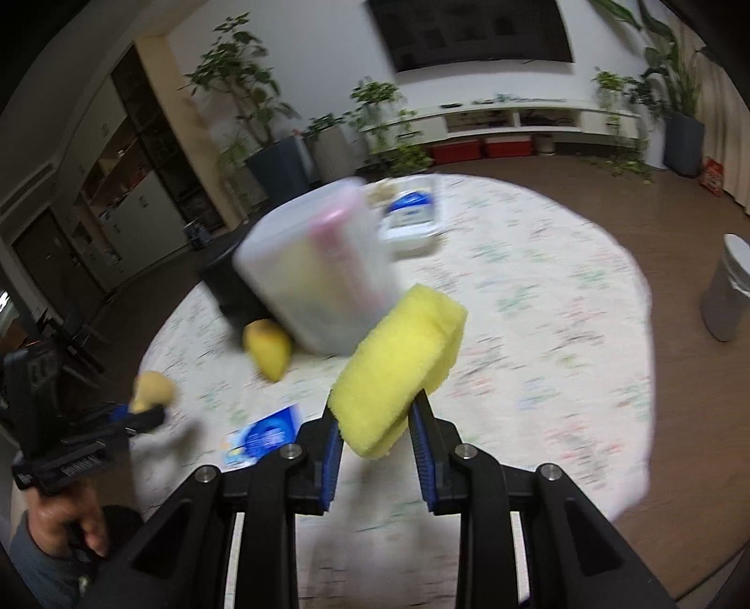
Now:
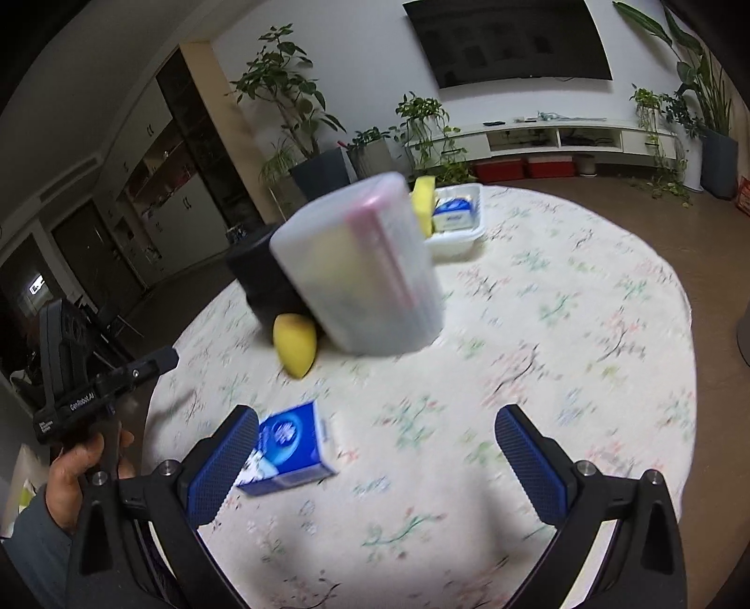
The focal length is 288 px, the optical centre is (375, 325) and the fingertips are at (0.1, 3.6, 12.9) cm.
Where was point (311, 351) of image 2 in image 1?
[286, 354]
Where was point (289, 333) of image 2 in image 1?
[263, 339]
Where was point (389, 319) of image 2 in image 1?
[356, 323]
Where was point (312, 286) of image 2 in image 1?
[281, 297]
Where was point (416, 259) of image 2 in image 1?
[378, 265]
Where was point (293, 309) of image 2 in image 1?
[264, 316]
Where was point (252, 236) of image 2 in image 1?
[217, 244]
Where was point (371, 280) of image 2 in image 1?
[336, 289]
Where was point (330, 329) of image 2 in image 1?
[302, 334]
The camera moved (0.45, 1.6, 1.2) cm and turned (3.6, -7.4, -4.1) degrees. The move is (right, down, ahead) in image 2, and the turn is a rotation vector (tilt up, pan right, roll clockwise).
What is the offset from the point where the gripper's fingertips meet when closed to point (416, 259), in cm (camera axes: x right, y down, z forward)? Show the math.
Same point in image 1: (378, 265)
Lens distortion: small
With the camera's turn undone = (378, 265) rotated by (-3.6, 7.4, 4.1) degrees = (419, 285)
Shift in y = 285 - 259 = 26 px
Pixels from centre = 285 - 325 = -40 px
Depth = (focal length * move down - pixels from centre * move ahead) / shift = (288 * 1.6 - (-40) * 1.2) / 26 = (460.8 - (-48)) / 26 = 508.8 / 26 = 19.6 cm
Right of the camera: about 2.9 cm
Down from the camera: about -4.6 cm
Offset = (right, down, depth) - fingertips = (2.9, -4.6, 19.6) - (0.1, 3.6, 12.9) = (2.8, -8.2, 6.7) cm
Between the fingers? no
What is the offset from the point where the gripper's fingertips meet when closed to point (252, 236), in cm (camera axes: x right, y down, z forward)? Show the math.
Same point in image 1: (217, 244)
Lens distortion: too large to triangulate
Depth: about 25.7 cm
Right of the camera: about -12.1 cm
Down from the camera: about -8.8 cm
Offset = (right, down, depth) - fingertips = (-12.1, -8.8, 25.7) - (0.1, 3.6, 12.9) = (-12.2, -12.4, 12.8) cm
Between the fingers? no
